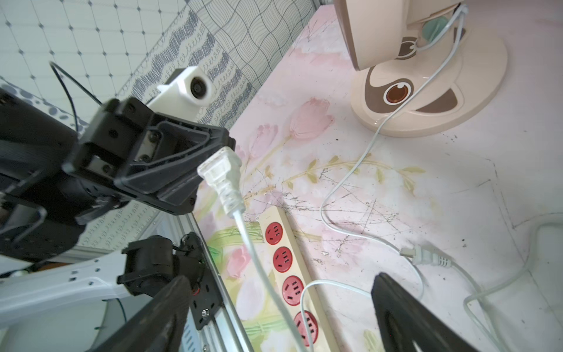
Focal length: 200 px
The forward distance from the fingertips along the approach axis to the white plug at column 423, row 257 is 0.11 m.
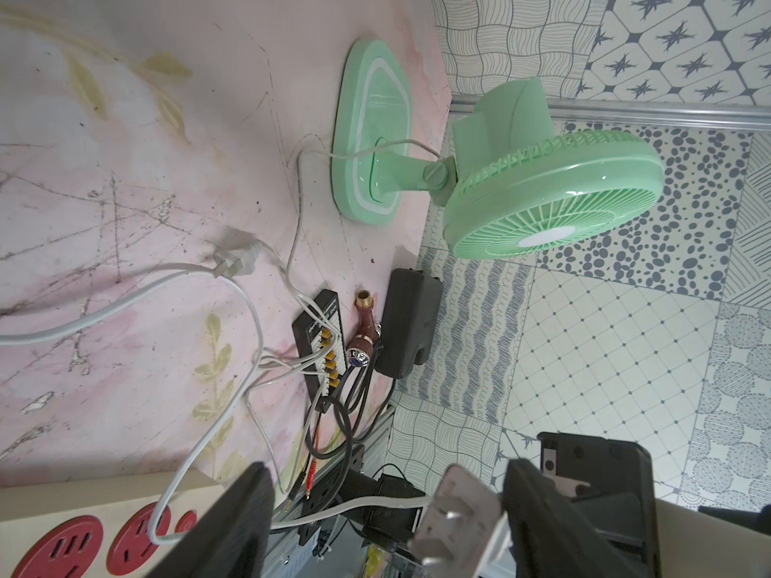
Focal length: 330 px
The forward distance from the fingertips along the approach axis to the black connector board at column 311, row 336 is 0.25 m.
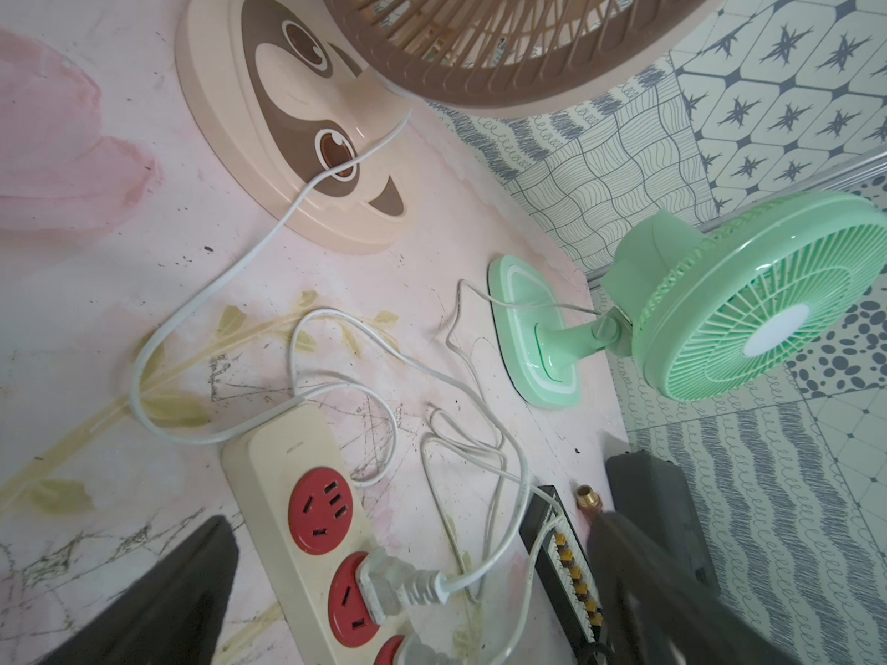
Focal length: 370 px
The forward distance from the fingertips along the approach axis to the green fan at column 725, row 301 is 0.21 m.
